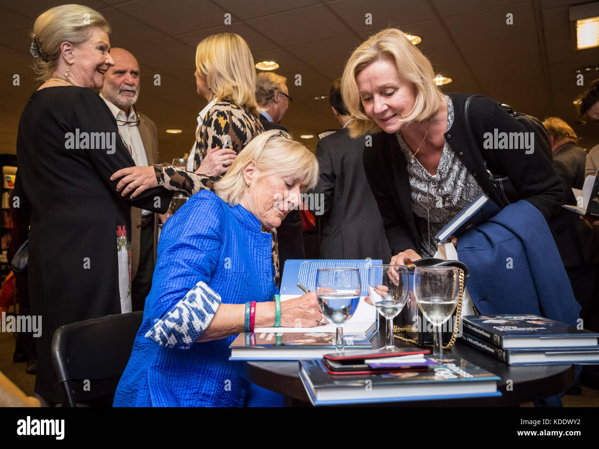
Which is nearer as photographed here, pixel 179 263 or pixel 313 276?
pixel 179 263

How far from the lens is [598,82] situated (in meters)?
2.91

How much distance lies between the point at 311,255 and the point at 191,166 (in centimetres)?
152

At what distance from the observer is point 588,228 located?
3.25 m

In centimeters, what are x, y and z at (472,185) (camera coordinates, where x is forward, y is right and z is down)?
(156, 55, -13)

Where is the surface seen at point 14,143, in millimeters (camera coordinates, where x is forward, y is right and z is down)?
(9898, -5790, -1645)

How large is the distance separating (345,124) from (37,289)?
5.38ft

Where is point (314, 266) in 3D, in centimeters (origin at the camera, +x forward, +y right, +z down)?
(133, 4, 12)

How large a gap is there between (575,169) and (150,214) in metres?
2.94

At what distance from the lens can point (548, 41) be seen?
5.09 metres

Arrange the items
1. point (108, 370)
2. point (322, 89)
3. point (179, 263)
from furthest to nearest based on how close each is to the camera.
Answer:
point (322, 89) → point (108, 370) → point (179, 263)

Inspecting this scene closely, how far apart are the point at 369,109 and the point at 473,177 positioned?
40 centimetres

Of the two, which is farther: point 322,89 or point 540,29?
point 322,89

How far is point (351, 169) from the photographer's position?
91.1 inches

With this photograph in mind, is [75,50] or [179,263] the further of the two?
[75,50]

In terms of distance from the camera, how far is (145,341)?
1.16m

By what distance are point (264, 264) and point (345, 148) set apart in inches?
46.1

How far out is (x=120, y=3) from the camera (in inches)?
160

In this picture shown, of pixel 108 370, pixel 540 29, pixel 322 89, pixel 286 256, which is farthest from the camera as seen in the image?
pixel 322 89

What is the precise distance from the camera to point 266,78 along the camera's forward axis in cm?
317

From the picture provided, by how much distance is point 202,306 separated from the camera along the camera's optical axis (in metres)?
0.99

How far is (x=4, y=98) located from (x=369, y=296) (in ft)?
24.3

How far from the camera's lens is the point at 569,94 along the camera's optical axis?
7041 mm
